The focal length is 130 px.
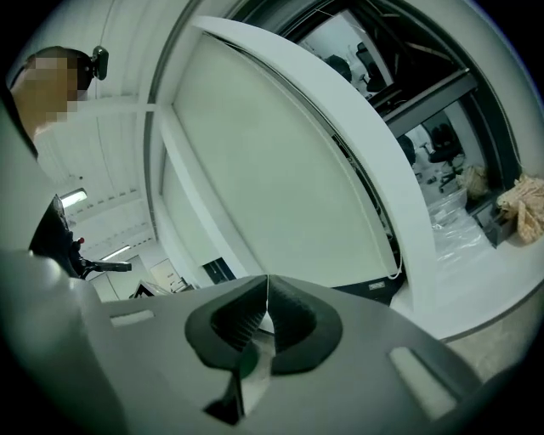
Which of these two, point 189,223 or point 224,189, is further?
point 189,223

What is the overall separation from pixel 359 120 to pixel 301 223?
16.17 inches

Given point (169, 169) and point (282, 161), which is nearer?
point (282, 161)

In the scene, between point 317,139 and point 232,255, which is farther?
point 232,255

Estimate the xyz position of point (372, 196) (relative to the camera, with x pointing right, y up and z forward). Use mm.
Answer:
(333, 57, 353)

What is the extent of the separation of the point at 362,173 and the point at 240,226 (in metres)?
0.670

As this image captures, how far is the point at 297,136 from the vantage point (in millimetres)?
422

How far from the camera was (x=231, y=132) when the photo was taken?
0.574 meters

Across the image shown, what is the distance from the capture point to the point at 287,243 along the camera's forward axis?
60.3cm

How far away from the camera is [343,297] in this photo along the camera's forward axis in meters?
0.064

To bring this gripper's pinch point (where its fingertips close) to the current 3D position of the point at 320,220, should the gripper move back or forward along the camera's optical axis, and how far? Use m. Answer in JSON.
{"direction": "forward", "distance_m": 0.373}

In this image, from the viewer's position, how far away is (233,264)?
30.46 inches

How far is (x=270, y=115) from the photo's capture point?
0.443m

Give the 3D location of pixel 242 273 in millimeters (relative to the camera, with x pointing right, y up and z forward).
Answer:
(-176, -367, 746)

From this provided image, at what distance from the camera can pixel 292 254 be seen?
0.608 meters

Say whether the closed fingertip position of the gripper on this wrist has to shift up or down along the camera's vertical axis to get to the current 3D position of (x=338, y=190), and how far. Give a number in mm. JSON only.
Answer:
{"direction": "up", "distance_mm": 134}

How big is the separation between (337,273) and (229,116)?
2.995 feet

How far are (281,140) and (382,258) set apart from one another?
1.957 ft

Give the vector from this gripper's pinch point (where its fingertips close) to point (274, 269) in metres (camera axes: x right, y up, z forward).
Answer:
(0.026, -0.277, 0.618)

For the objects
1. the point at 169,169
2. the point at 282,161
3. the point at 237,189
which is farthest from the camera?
the point at 169,169

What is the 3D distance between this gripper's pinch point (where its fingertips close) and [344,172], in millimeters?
420

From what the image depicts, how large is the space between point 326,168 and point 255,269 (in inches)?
26.75

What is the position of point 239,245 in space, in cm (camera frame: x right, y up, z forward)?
(-19.4, -19.5, 75.9)

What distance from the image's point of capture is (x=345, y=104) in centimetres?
20.6

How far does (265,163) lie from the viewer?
53.1 cm

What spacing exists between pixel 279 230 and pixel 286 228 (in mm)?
47

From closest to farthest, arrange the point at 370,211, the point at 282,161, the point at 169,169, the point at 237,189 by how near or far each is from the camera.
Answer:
the point at 370,211 < the point at 282,161 < the point at 237,189 < the point at 169,169
